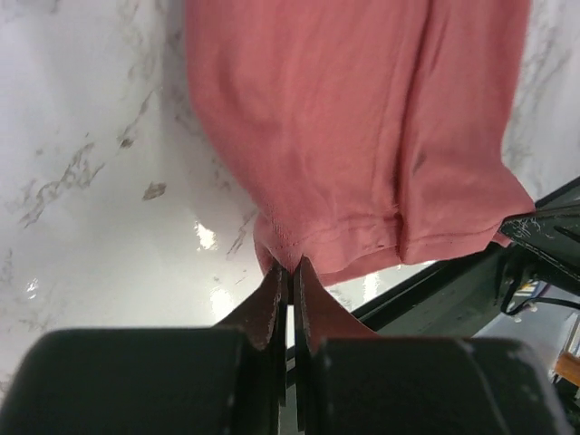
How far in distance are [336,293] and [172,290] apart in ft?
0.404

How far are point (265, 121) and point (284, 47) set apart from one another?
0.036 m

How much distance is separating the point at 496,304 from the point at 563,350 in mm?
562

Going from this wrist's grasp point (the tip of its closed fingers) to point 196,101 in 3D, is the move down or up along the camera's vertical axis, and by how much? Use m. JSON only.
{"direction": "up", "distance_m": 0.069}

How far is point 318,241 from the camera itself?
19.6cm

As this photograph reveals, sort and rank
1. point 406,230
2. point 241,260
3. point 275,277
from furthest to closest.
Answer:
point 406,230 > point 241,260 > point 275,277

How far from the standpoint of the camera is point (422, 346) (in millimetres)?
33

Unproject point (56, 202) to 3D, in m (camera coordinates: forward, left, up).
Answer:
(0.139, 0.094, 0.007)

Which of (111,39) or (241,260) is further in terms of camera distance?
(241,260)

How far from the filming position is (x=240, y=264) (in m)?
0.201

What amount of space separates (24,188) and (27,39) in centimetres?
5.2

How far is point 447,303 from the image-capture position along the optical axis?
369 mm

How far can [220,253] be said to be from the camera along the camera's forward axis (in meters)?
0.191

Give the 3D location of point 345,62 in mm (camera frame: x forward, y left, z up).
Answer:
(195, -28, 86)

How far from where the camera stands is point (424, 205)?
247 mm

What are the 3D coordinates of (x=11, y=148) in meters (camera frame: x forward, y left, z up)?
(0.125, 0.101, 0.025)

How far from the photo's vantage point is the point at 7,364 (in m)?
0.149

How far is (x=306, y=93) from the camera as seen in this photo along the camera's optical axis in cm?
18.7

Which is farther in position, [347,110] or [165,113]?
[347,110]

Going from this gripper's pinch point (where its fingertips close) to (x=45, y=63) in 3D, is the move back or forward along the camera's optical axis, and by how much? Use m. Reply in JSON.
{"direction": "back", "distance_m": 0.027}

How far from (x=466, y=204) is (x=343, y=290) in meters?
0.109

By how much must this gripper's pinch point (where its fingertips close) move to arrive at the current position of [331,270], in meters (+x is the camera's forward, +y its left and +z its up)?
(0.071, -0.024, -0.013)

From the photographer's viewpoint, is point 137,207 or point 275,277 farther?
point 137,207

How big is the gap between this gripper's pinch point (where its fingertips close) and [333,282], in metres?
0.091

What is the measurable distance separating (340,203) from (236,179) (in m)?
0.071

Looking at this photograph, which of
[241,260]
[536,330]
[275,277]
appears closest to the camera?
[275,277]

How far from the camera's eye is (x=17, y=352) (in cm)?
15.0
